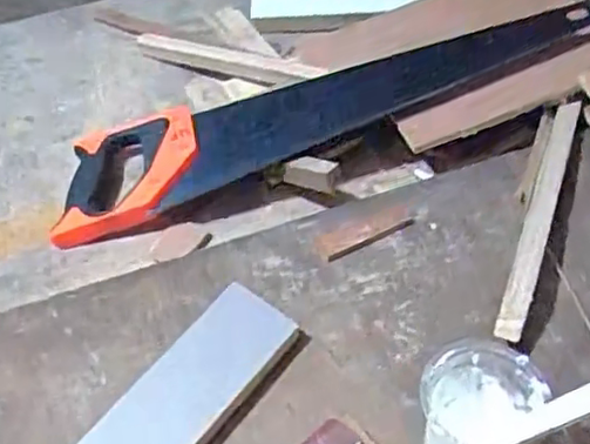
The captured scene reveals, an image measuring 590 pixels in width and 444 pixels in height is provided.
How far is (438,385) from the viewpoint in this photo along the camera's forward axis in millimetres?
468

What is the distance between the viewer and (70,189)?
720 mm

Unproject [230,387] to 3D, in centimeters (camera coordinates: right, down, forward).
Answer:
(-4.5, 11.4, 51.5)

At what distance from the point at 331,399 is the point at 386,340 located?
66 mm

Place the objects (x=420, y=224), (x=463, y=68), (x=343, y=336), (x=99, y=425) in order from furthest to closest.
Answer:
(x=463, y=68) > (x=420, y=224) > (x=343, y=336) > (x=99, y=425)

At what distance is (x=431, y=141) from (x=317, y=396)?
27.2 centimetres

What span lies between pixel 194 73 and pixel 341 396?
42.6 centimetres

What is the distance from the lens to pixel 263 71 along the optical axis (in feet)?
2.547

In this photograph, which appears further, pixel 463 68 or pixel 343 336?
pixel 463 68

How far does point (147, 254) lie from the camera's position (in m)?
0.679

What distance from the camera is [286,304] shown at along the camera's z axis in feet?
1.885

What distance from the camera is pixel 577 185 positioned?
624mm

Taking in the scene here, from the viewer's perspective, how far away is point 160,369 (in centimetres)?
52.8

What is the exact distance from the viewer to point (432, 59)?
688mm

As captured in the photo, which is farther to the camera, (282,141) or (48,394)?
(282,141)

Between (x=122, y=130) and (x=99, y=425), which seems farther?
(x=122, y=130)

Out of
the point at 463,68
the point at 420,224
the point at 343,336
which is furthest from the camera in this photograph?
the point at 463,68

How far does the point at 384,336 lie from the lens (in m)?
0.558

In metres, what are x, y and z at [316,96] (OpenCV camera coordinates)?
(0.020, -0.117, 0.698)

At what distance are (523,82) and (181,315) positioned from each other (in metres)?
0.363

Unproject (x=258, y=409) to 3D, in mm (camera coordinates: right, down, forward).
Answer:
(-25, 130, 516)

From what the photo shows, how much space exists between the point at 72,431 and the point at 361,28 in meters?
0.508

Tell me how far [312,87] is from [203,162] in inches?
4.97
